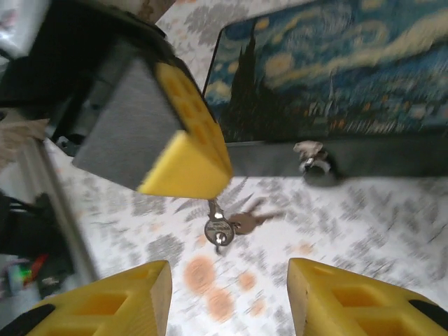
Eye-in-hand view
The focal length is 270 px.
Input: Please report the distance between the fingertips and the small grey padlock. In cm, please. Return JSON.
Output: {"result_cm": 18.7}
